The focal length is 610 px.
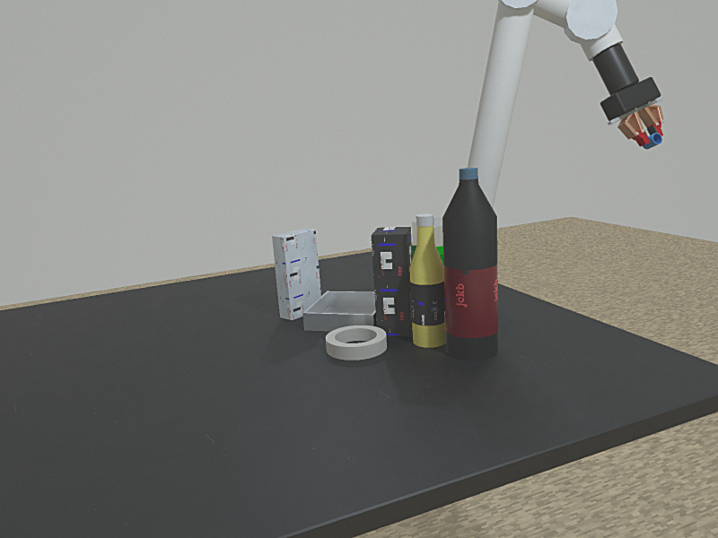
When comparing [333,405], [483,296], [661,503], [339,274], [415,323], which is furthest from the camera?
[661,503]

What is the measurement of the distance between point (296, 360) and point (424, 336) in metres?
0.228

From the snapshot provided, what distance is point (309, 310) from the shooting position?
3.990 feet

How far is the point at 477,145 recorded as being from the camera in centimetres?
116.2

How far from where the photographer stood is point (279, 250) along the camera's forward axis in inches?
48.82

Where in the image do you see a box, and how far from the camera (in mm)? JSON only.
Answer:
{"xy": [392, 280], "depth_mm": 1108}

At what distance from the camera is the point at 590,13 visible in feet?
3.532

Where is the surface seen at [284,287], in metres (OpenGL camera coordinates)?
(-0.153, -0.038, -1.255)

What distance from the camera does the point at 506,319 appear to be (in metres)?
1.187

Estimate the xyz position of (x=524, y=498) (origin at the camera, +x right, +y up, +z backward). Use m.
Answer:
(0.574, -0.794, -2.109)

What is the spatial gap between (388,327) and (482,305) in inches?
8.47

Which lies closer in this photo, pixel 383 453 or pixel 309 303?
pixel 383 453

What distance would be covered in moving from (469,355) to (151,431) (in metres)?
0.504

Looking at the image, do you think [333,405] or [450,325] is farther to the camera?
[450,325]

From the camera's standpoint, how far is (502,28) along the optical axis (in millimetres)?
1098

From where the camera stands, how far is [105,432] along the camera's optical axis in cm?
84.8

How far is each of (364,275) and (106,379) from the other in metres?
0.726

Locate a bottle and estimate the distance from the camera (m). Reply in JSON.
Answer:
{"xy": [427, 288], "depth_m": 1.047}

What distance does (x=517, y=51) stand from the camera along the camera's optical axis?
1.103 meters
